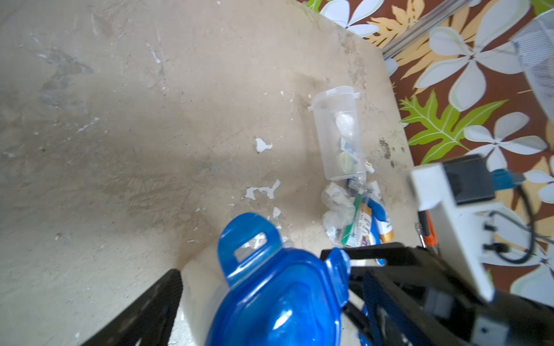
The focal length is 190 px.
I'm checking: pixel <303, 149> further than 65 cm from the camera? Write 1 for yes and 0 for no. 0
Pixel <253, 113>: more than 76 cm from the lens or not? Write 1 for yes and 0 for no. 0
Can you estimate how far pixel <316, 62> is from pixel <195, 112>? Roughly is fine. Approximately 31 cm.
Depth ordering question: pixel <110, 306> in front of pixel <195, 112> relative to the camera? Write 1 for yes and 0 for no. 1
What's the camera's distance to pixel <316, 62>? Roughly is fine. 43 cm from the camera.
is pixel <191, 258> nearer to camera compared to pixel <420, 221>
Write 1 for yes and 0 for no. 1
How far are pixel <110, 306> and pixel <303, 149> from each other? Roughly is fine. Somewhere around 31 cm.
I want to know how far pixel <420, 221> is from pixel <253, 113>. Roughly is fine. 54 cm
